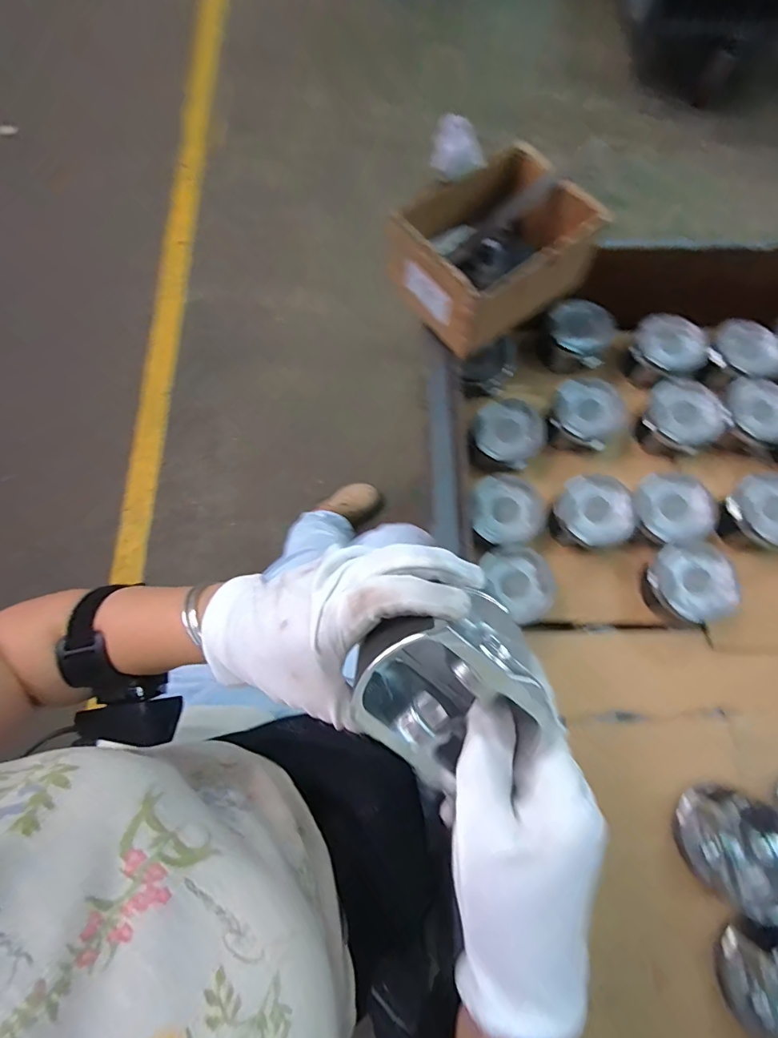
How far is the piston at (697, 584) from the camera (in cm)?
55.4
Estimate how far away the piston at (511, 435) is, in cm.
60.8
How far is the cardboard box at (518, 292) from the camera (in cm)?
51.0
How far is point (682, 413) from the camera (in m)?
0.585
